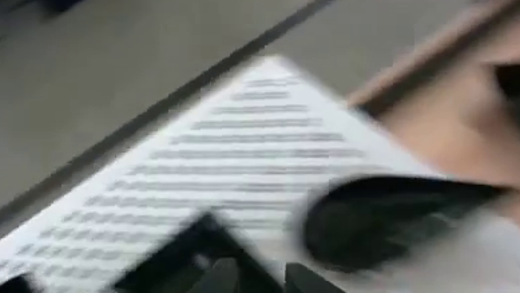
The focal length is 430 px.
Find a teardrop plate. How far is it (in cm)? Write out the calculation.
Pixel: (391, 214)
Opposite edges: (303, 247), (469, 182)
Size in the image = √((469 - 303)² + (247 - 182)²) = 178 px
Physical size ≈ 7.9 cm
Distance = focal length · physical size / size in the image = 430 · 7.9 / 178 = 19.1 cm
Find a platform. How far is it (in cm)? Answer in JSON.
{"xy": [235, 147], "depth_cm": 25.5}
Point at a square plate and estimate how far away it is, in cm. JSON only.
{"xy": [182, 266], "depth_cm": 20.3}
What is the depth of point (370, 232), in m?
0.191
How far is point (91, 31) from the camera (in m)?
2.173
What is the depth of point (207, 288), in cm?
8.8
